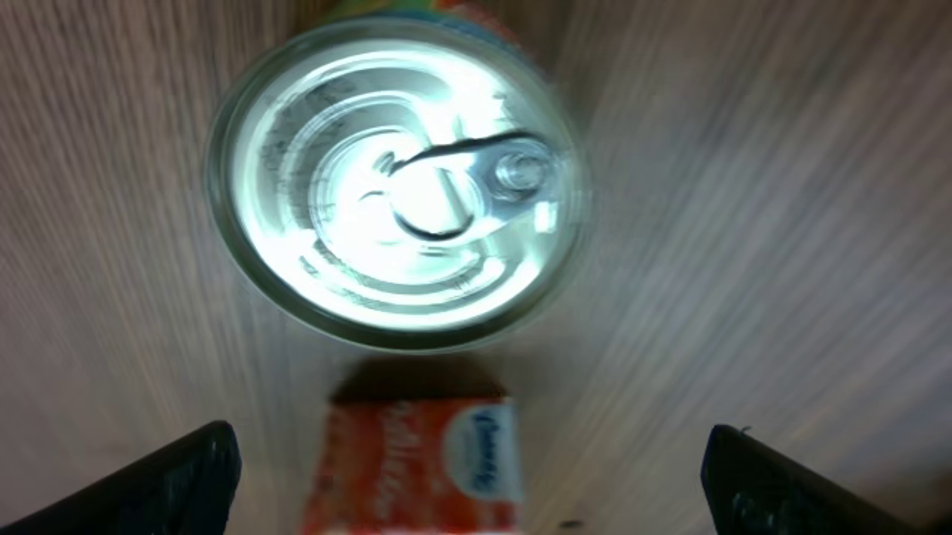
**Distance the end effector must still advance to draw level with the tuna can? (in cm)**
~2.2 cm.

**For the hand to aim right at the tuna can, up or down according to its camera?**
Up.

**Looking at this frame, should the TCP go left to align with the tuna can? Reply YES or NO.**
YES.

